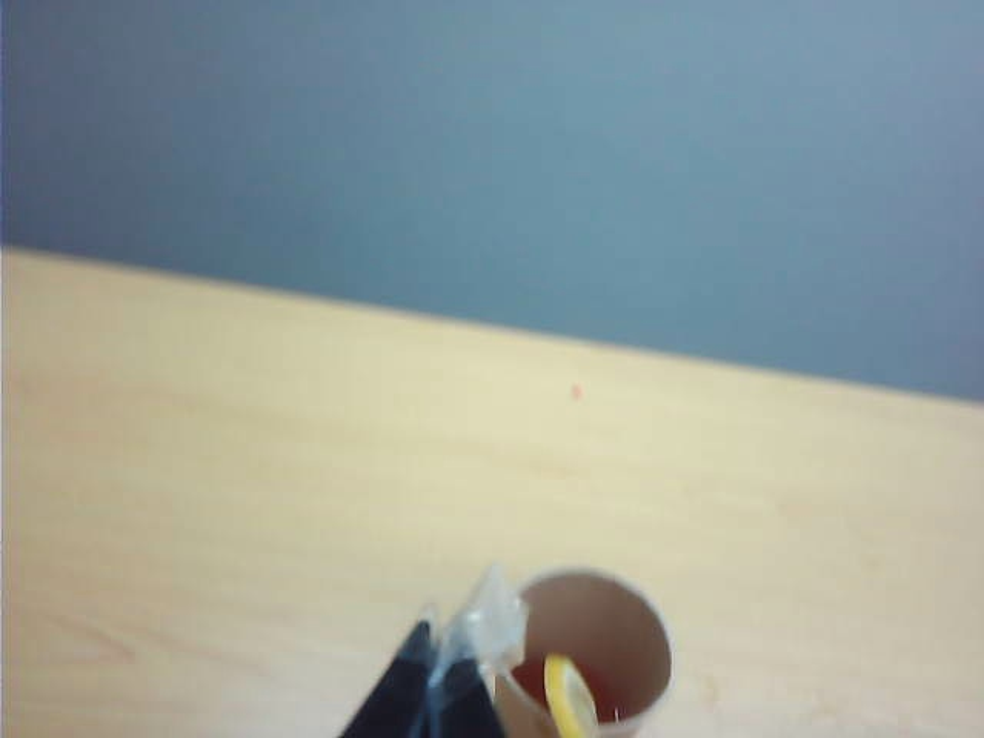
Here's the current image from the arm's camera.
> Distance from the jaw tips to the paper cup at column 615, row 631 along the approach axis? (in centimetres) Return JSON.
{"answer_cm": 15.7}
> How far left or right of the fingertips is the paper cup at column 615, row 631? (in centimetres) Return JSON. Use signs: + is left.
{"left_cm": -5.8}
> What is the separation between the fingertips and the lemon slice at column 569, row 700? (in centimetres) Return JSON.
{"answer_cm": 16.9}
